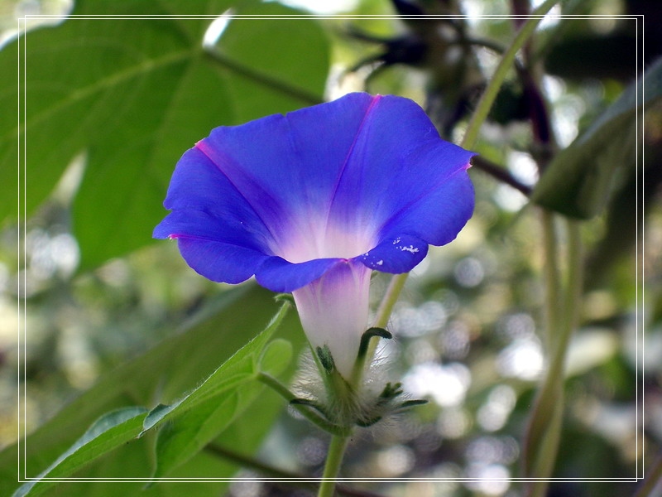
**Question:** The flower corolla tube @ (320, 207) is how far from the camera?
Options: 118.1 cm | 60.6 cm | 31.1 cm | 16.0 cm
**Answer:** 16.0 cm

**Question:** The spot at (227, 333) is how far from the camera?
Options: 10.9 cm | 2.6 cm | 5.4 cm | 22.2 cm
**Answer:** 22.2 cm

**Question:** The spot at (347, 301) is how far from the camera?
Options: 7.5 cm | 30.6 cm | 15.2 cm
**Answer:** 15.2 cm

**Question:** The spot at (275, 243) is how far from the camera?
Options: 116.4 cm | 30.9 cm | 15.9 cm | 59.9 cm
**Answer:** 15.9 cm

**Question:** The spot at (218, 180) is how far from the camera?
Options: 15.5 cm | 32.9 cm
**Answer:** 15.5 cm

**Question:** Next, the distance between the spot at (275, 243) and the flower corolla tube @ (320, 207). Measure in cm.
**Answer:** 0.8 cm

